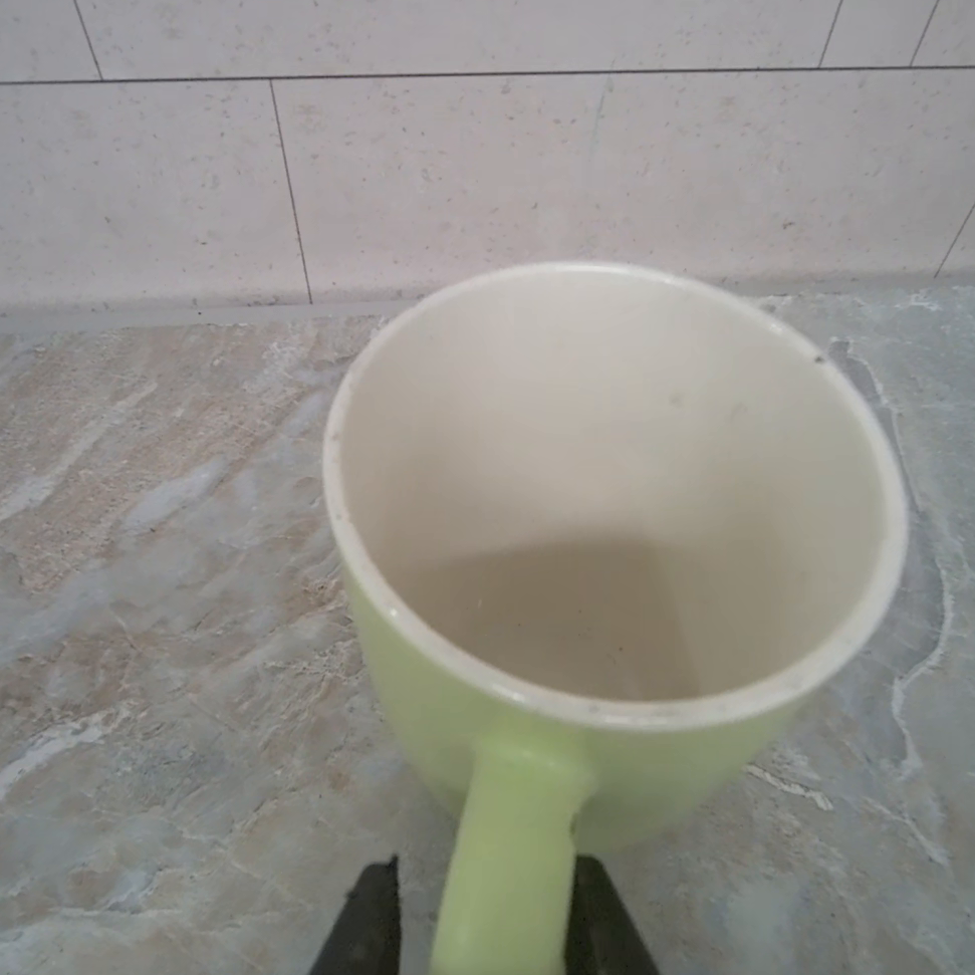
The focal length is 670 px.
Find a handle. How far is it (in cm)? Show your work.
Location: (510, 871)
Endpoints: (444, 893), (567, 913)
Apparent size = √((567 − 444)² + (913 − 893)²) = 125 px
Physical size ≈ 1.3 cm
Depth = focal length × physical size ÷ apparent size = 670 × 1.3 ÷ 125 = 7.0 cm
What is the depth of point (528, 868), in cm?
7.5
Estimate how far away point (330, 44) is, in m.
0.246
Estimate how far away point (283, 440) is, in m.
0.239
